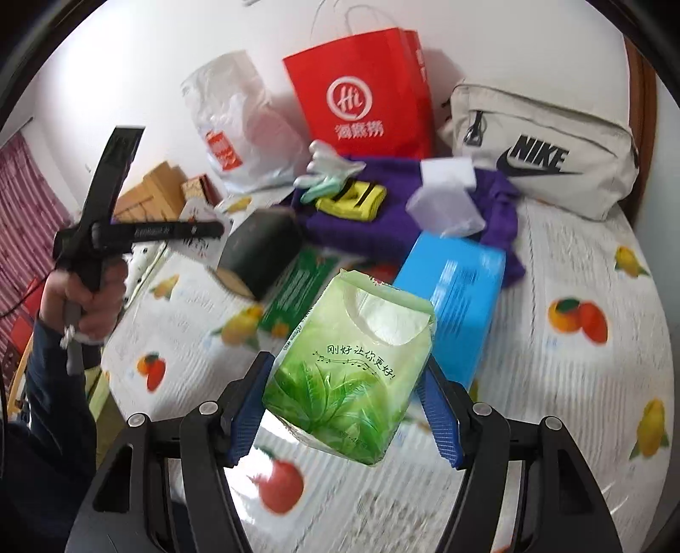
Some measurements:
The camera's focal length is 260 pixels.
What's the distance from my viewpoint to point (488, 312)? around 0.174 m
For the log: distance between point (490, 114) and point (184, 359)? around 0.571 m
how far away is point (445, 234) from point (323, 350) around 0.240 m
